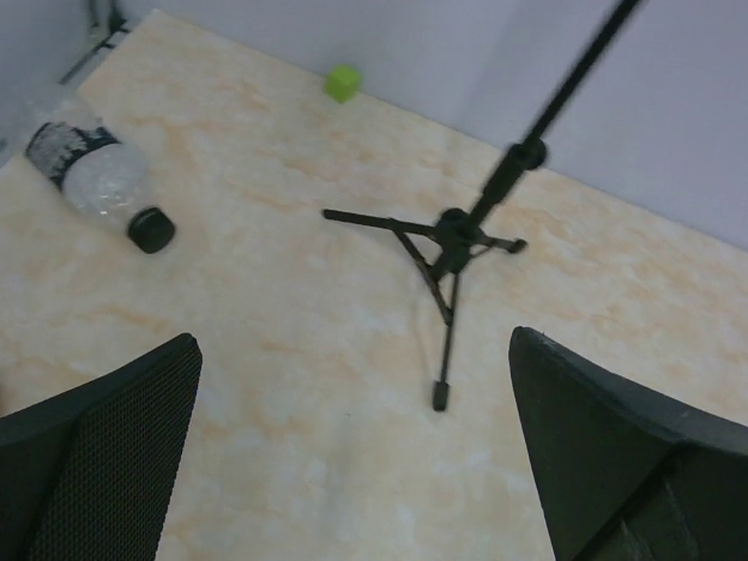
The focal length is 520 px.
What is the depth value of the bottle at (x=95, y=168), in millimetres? 353
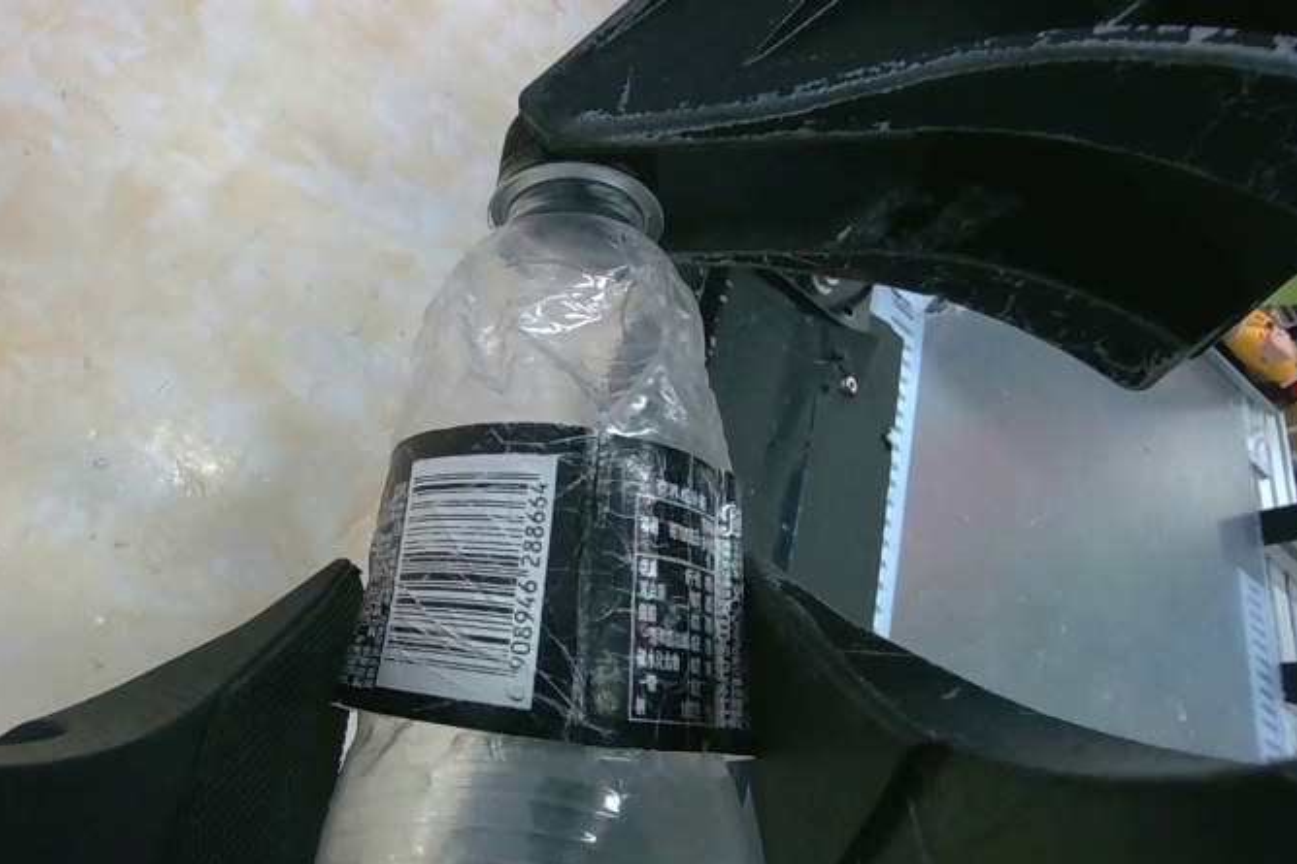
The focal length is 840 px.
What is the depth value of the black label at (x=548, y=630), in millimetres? 104
